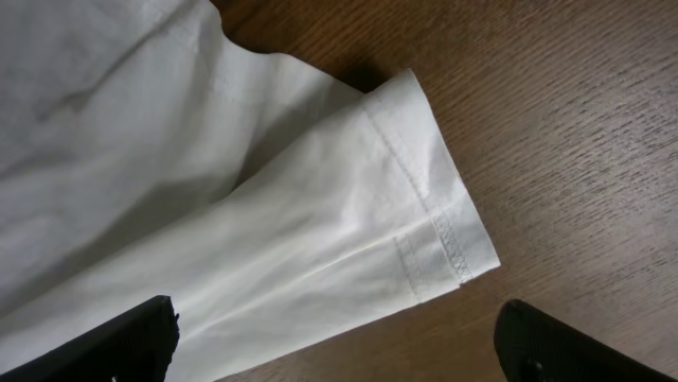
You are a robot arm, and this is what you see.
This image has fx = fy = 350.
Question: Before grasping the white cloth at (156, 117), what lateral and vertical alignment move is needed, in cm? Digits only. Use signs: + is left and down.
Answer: 8.3, -3.6

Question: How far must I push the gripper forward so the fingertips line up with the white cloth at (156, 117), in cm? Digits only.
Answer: 8.5

